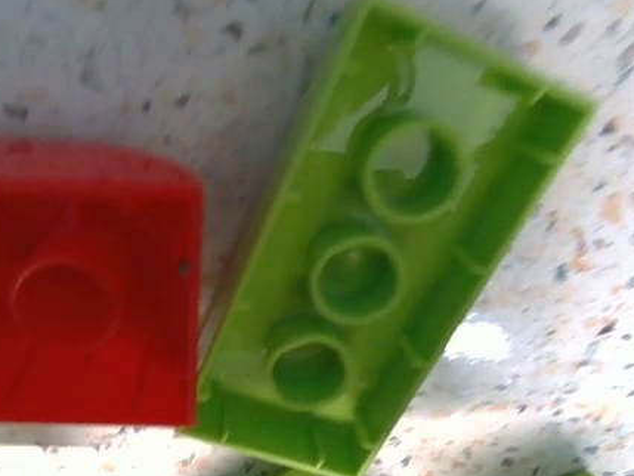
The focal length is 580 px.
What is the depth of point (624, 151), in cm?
8.4
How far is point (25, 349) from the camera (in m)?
0.071
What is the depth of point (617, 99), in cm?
8.1
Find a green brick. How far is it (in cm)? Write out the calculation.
Position in the image: (429, 147)
Edges: (285, 464), (477, 42)
Apparent size = sqrt((477 - 285)**2 + (464 - 42)**2) = 464 px
True size ~ 6.3 cm
Depth = focal length * true size / apparent size = 580 * 6.3 / 464 = 7.9 cm
